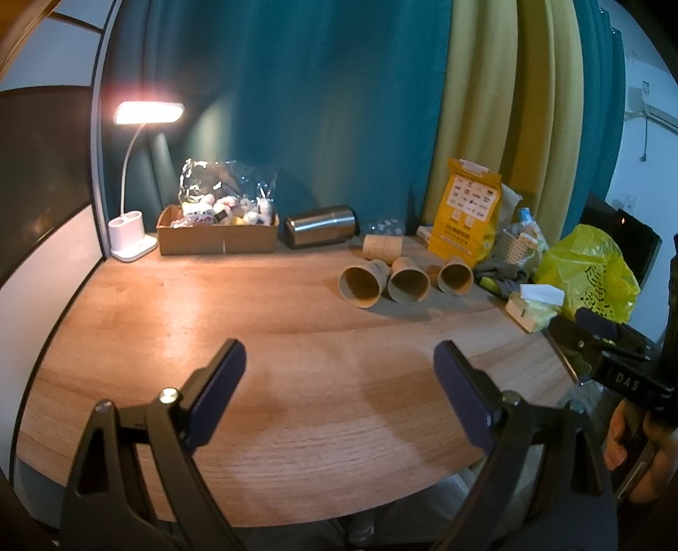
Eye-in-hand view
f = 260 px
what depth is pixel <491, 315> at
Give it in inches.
Somewhere near 18.0 in.

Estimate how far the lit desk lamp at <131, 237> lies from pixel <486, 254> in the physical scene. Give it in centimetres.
About 84.2 cm, straight-line.

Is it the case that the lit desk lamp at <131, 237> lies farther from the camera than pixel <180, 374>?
yes

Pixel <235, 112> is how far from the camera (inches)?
Approximately 17.3 in.

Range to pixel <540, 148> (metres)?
The camera is 0.534 m from pixel <540, 148>.

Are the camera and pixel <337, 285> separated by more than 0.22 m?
yes

